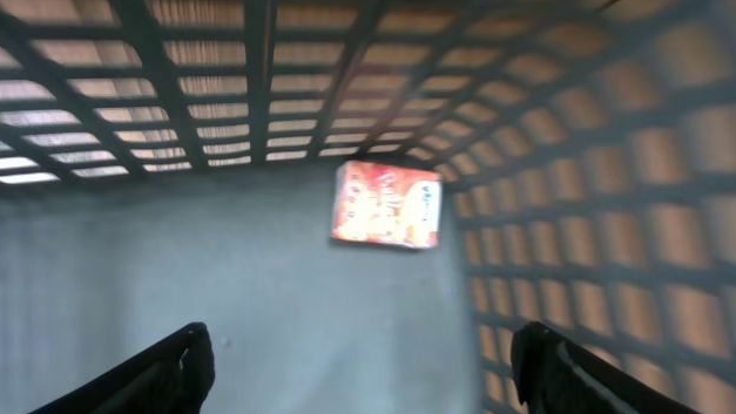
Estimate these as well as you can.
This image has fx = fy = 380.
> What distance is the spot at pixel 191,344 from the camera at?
8.6 cm
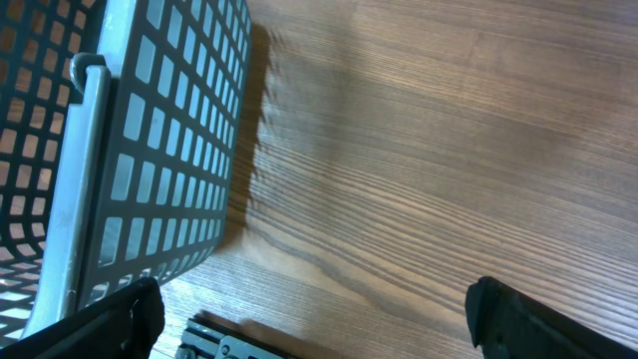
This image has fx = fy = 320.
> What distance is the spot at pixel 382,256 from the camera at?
39.0 cm
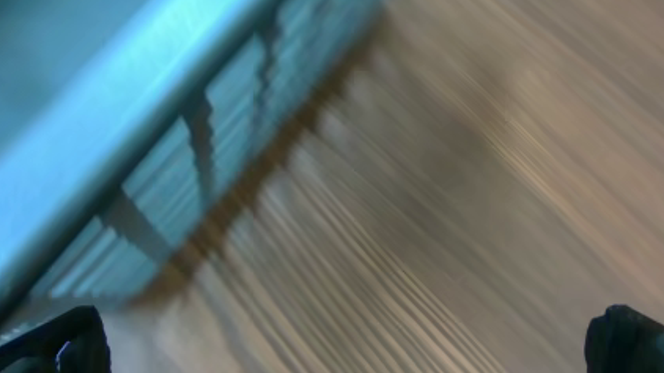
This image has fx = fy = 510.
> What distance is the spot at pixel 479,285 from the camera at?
37.6 cm
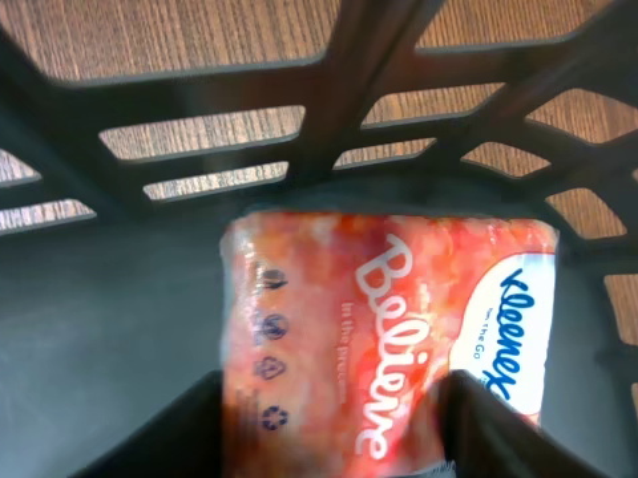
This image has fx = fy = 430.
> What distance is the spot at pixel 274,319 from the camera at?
7.7 cm
